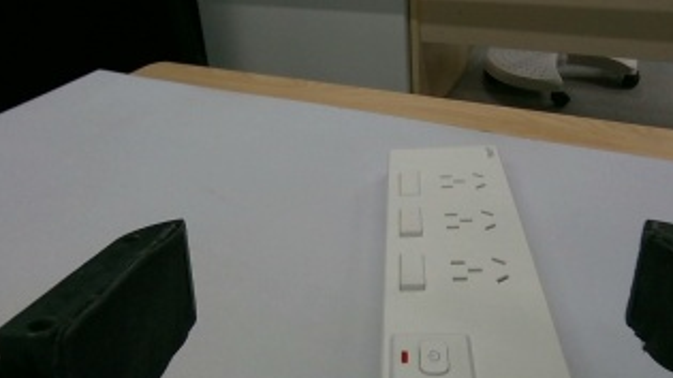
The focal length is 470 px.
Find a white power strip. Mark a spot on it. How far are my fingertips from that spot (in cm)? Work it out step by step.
Where the fingertips would meet: pixel (403, 231), depth ≈ 11.2 cm
White power strip: pixel (475, 370), depth ≈ 21.2 cm
Forward = object depth - fingertip depth = 21.2 - 11.2 = 10.0 cm
Right of the fingertips ≈ 4.1 cm
Down from the fingertips ≈ 6.9 cm
Total distance = √(forward² + right² + down²) = √(10.0² + 4.1² + 6.9²) = 12.8 cm
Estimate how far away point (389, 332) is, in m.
0.233
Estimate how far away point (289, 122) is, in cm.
48.3
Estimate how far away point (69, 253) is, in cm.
34.0
